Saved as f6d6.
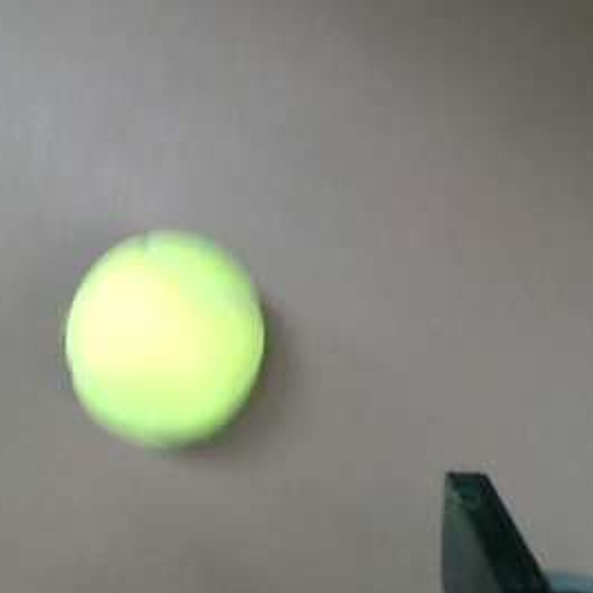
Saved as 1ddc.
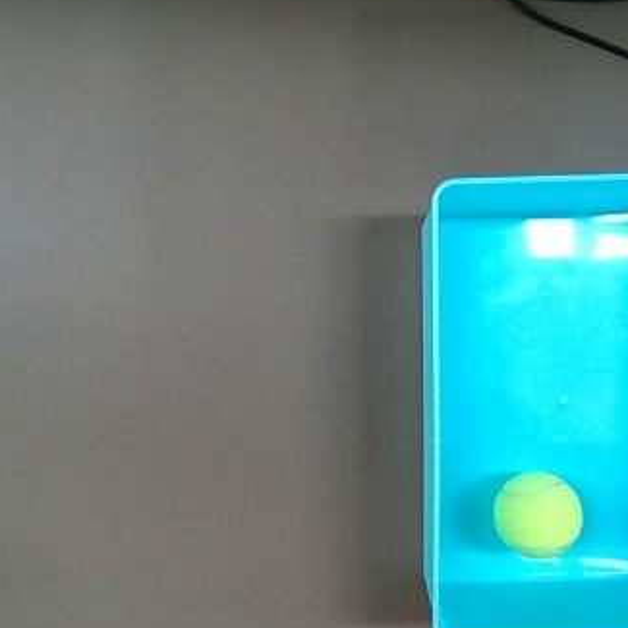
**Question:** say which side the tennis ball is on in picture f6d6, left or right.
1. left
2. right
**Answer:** 1

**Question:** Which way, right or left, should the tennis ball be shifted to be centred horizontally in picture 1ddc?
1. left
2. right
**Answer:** 1

